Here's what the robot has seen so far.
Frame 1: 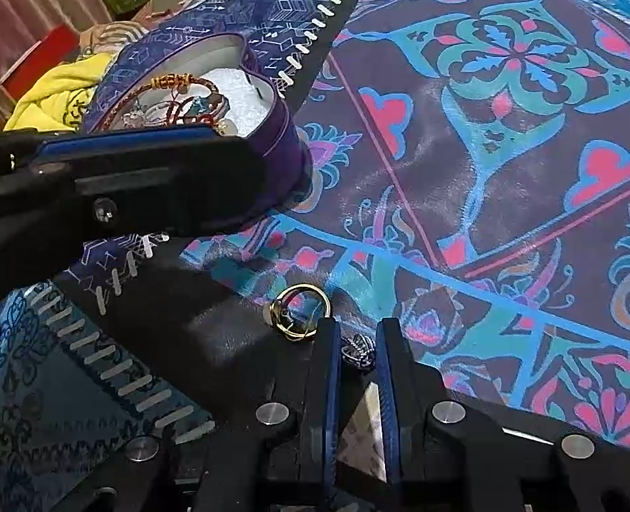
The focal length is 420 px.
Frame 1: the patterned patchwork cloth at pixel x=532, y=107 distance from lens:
5.4 inches
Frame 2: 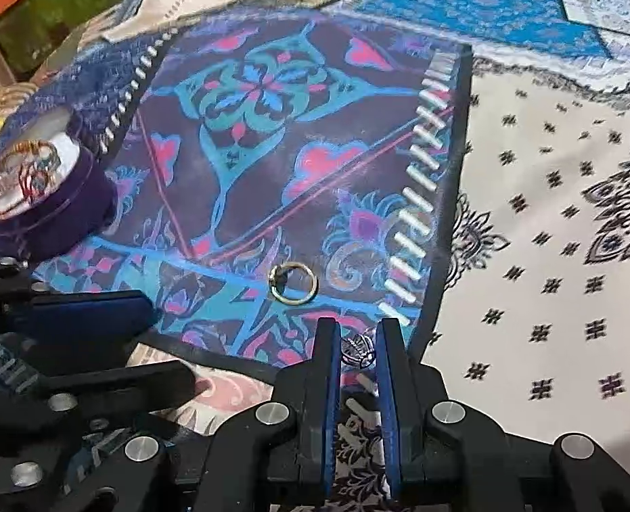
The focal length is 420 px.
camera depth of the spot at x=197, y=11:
18.5 inches
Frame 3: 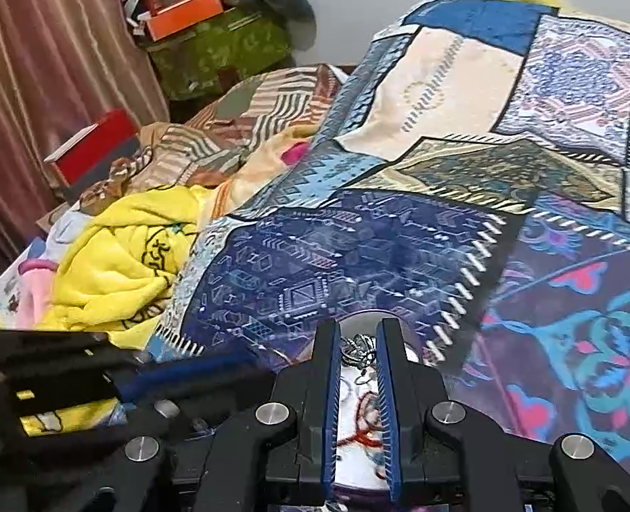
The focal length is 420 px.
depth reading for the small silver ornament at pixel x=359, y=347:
8.8 inches
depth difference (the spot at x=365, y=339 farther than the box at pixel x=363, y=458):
1.7 inches
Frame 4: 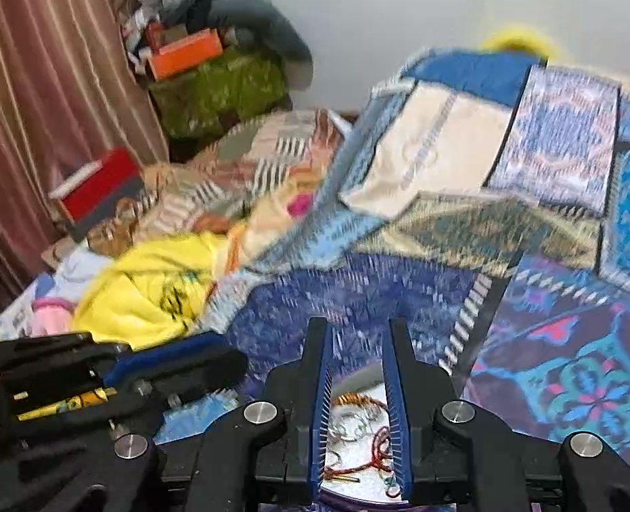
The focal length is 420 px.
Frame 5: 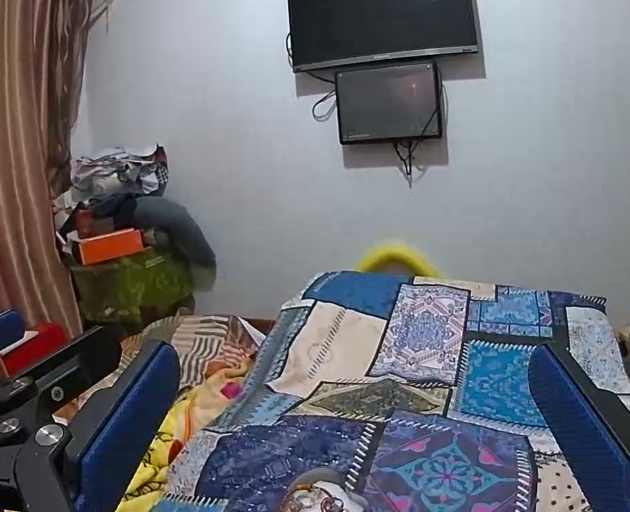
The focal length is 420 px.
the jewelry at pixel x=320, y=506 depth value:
15.6 inches
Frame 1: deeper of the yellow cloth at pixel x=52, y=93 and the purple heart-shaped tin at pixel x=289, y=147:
the yellow cloth
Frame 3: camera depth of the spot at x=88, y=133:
42.0 inches
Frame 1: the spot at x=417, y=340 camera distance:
5.0 inches
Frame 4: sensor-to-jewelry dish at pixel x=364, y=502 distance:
7.9 inches
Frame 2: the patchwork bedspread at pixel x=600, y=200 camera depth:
5.2 inches
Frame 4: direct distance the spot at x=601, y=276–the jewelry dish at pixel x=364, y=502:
10.8 inches
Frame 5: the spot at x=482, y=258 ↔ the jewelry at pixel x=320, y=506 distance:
54.5 inches
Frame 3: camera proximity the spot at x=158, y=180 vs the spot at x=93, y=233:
the spot at x=93, y=233
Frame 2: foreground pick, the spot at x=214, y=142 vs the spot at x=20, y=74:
the spot at x=214, y=142
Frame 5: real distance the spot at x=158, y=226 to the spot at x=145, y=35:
41.4 inches
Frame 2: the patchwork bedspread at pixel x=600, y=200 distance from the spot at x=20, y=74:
81.3 inches
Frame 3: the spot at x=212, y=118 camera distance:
43.3 inches
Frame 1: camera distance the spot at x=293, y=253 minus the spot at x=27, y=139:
2.2 inches
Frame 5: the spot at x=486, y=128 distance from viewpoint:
56.7 inches
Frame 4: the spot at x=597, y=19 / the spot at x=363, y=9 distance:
33.9 inches
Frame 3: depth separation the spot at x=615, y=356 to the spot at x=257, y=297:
4.6 inches
